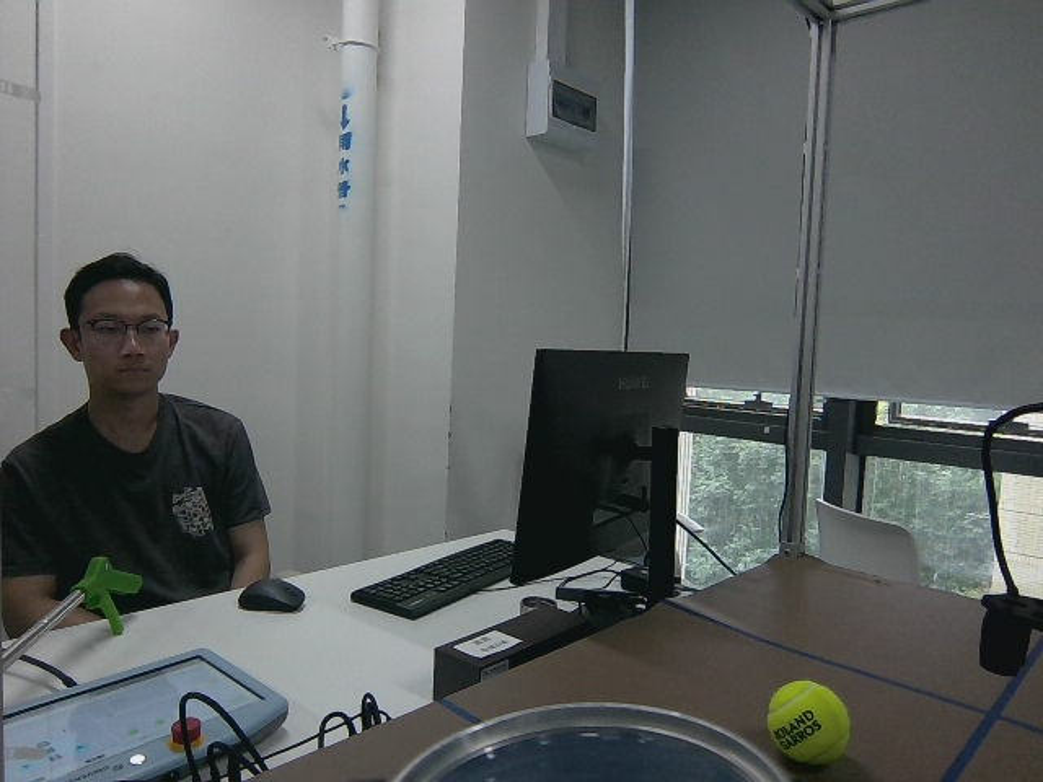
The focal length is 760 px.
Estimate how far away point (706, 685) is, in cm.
80.3
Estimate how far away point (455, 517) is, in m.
2.423
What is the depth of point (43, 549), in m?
1.335
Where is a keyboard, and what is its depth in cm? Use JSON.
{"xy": [421, 590], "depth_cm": 129.3}
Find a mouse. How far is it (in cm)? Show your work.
Position in the image: (269, 593)
Opposite edges: (242, 592), (304, 596)
Size in pixels = sqrt((304 - 242)^2 + (596 - 592)^2) = 62 px
Actual size: about 9.9 cm
Distance from the camera = focal length * actual size / size in pixels = 760 * 9.9 / 62 = 121.4 cm
